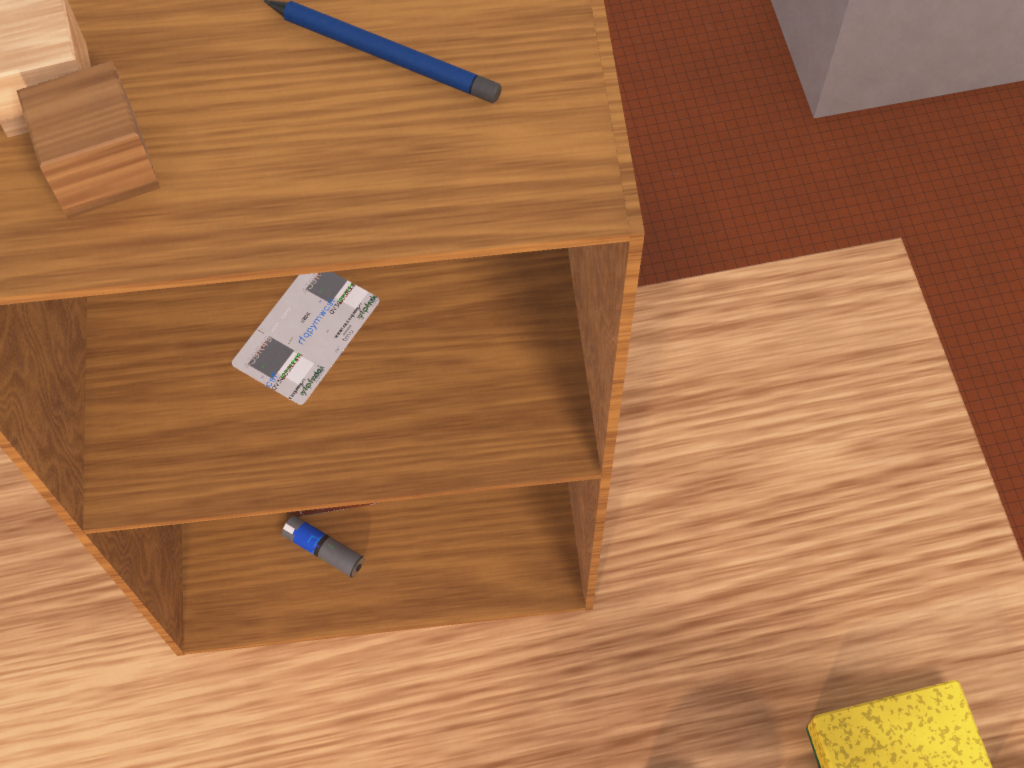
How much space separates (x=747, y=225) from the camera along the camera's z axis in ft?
6.879

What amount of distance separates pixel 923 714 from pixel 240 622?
19.91 inches

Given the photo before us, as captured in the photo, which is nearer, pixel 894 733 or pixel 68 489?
pixel 68 489

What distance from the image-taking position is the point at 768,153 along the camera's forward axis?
2151 mm

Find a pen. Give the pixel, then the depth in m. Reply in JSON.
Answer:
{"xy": [388, 50], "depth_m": 0.636}

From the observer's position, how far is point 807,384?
3.860 feet

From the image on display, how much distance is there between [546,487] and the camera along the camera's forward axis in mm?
1134

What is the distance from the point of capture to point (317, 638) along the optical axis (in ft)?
3.562

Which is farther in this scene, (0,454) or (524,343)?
(0,454)

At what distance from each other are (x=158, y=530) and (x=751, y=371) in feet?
1.601

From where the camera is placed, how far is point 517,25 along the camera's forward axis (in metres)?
0.652

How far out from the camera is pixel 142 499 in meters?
0.844

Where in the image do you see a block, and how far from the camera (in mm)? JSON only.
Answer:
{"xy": [87, 139], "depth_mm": 578}

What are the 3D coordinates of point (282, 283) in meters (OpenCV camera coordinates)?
(-0.144, -0.063, 0.906)

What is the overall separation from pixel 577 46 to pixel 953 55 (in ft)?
5.286

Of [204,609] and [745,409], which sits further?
[745,409]

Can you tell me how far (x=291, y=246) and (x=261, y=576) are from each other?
1.808 ft

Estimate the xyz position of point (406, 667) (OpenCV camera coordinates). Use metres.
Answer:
(-0.079, 0.213, 1.079)

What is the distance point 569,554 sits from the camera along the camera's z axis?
3.641ft
